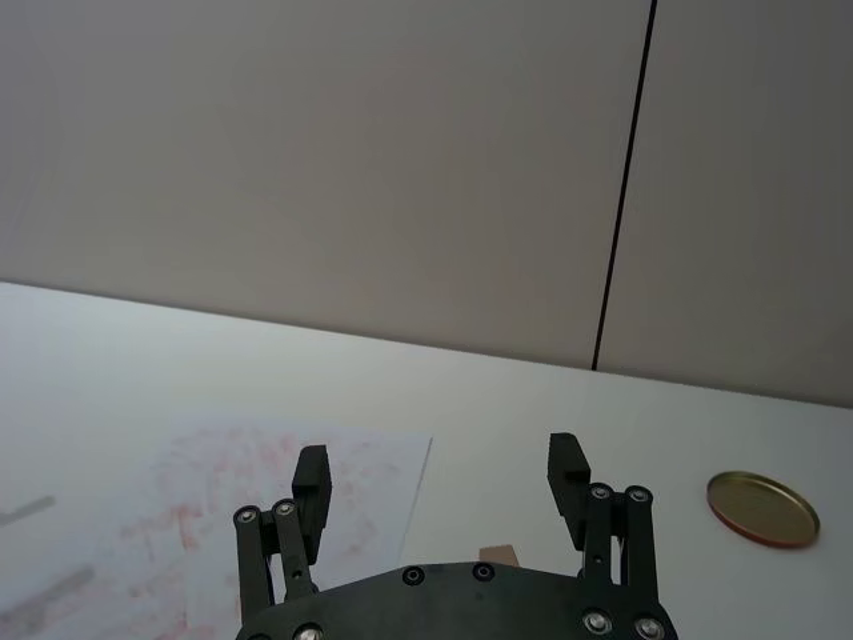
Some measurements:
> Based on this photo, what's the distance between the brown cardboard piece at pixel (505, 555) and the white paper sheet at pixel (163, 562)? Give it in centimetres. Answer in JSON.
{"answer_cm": 20.1}
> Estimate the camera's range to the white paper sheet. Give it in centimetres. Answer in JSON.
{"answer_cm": 30.0}
